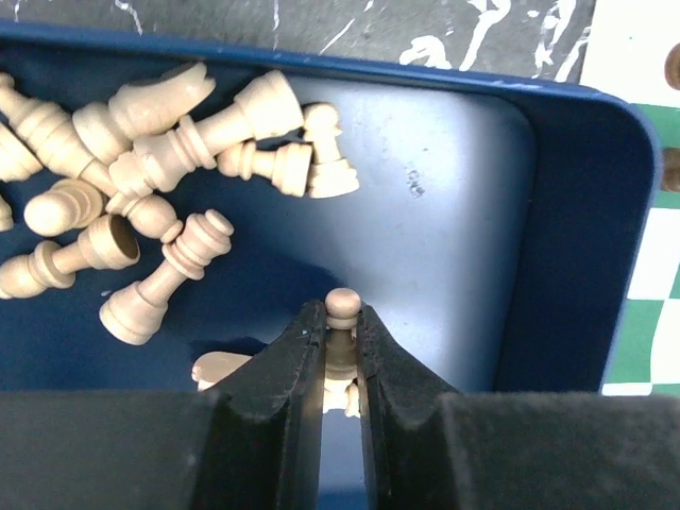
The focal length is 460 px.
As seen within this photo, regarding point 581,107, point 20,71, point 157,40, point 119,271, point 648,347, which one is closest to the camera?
point 157,40

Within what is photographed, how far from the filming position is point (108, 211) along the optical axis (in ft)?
0.446

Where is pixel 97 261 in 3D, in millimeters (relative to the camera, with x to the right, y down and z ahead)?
(-72, 2, 138)

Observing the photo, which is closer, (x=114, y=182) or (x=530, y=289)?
(x=114, y=182)

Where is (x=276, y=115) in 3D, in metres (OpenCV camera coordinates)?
(-0.017, -0.039, 0.129)

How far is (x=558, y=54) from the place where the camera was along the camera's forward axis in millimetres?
153

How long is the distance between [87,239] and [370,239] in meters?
0.088

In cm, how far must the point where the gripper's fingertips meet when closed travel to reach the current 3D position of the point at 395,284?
2.7

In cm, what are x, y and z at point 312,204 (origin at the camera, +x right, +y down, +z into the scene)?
(-0.9, -1.7, 15.4)

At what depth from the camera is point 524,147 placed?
15.7 cm

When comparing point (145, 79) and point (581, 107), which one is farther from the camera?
point (145, 79)

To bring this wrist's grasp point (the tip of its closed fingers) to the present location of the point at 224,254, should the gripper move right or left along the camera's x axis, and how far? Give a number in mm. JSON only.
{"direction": "left", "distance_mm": 36}

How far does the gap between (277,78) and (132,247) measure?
69mm

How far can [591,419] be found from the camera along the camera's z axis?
1.26 inches

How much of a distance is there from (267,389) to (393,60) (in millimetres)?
113

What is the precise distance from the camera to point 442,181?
157mm

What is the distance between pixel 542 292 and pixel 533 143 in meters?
0.051

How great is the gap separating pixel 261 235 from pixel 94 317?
63 millimetres

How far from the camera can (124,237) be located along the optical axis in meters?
0.142

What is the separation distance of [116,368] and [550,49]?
18.4cm

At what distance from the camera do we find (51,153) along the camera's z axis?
0.126 m

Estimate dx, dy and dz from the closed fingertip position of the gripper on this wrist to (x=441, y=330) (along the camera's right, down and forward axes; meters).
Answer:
(0.038, 0.010, 0.024)

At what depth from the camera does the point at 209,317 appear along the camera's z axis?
16.0cm

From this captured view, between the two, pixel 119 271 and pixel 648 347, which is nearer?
pixel 119 271

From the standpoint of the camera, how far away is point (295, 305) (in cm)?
16.3

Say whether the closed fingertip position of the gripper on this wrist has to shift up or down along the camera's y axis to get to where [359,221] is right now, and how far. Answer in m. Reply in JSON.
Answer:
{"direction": "up", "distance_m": 0.031}

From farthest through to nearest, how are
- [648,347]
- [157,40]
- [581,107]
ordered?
[648,347] > [581,107] > [157,40]
